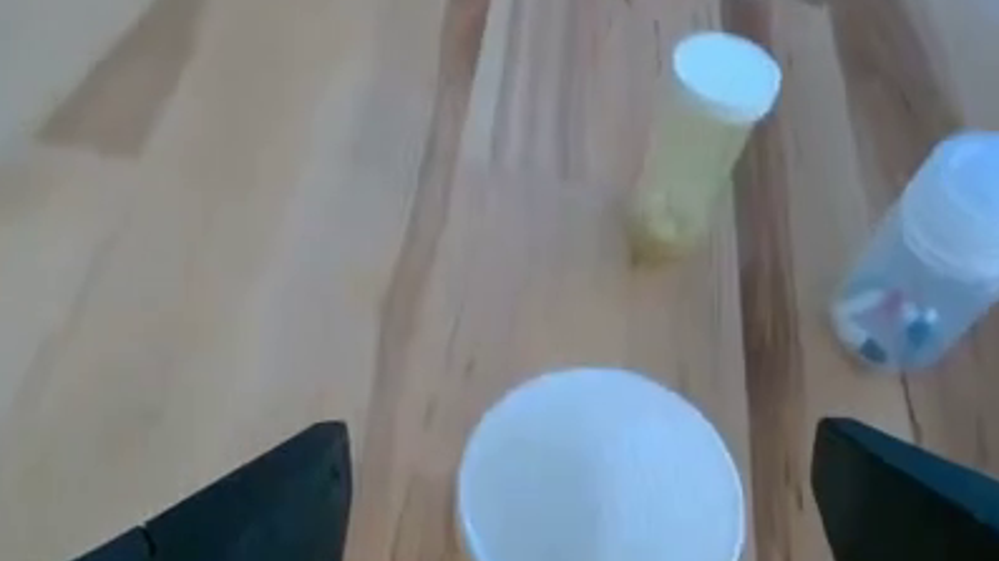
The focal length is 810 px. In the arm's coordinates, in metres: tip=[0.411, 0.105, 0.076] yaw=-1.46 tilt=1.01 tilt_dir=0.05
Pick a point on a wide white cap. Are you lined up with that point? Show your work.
Wide white cap: pixel (985, 207)
Spot straight below the gripper: (573, 510)
Gap right in the picture ≈ 0.097 m
Gap up in the picture ≈ 0.078 m
Picture right, in the arm's axes = (cos(yaw), sin(yaw)) = (cos(-1.46), sin(-1.46)) = (0.111, -0.994)
Picture up, in the arm's axes = (-sin(yaw), cos(yaw)) = (0.994, 0.111)
Move = gap right × picture right + gap up × picture up = 0.097 × (0.111, -0.994) + 0.078 × (0.994, 0.111) = (0.088, -0.088) m
Goal = tip + move = (0.411, 0.105) + (0.088, -0.088) = (0.499, 0.017) m
Length of the move = √(0.088² + (-0.088)²) = 0.124 m
Lined up (within 0.02 m)? 0.124 ≥ 0.02, so no
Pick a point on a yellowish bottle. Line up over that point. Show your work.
Yellowish bottle: pixel (720, 94)
Spot straight below the gripper: (573, 510)
Gap right in the picture ≈ 0.040 m
Gap up in the picture ≈ 0.108 m
Picture right, in the arm's axes = (cos(yaw), sin(yaw)) = (cos(-1.46), sin(-1.46)) = (0.111, -0.994)
Picture up, in the arm's axes = (-sin(yaw), cos(yaw)) = (0.994, 0.111)
Move = gap right × picture right + gap up × picture up = 0.040 × (0.111, -0.994) + 0.108 × (0.994, 0.111) = (0.112, -0.028) m
Goal = tip + move = (0.411, 0.105) + (0.112, -0.028) = (0.523, 0.077) m
Length of the move = √(0.112² + (-0.028)²) = 0.115 m
Lined up before the move (within 0.02 m)? 0.115 ≥ 0.02, so no
